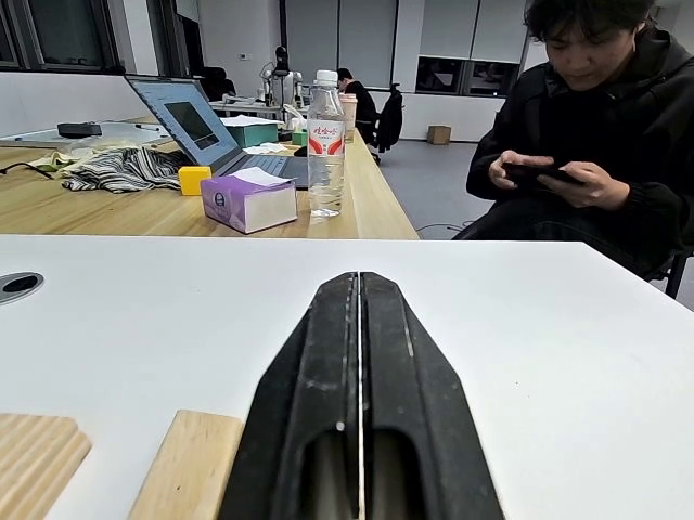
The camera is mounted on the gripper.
Looking at the surface at 359,284 and the surface at 363,213, the camera sits closer to the surface at 359,284.
The surface at 587,225 sits 70.2 centimetres from the camera.
From where the picture was taken, the surface at 107,436 is about 19.3 centimetres away.
Checking the surface at 613,182 against the surface at 435,366, the farther from the camera turns out to be the surface at 613,182.
A string stretched from the surface at 435,366 to the surface at 107,436 would measure 22.1 centimetres.
Along the camera's viewing axis, the surface at 329,288 is 8.0 centimetres out.
Going straight from the surface at 359,284 to the surface at 363,213 covers 57.6 centimetres.
A string stretched from the surface at 613,182 to the surface at 329,288 would measure 78.0 centimetres.
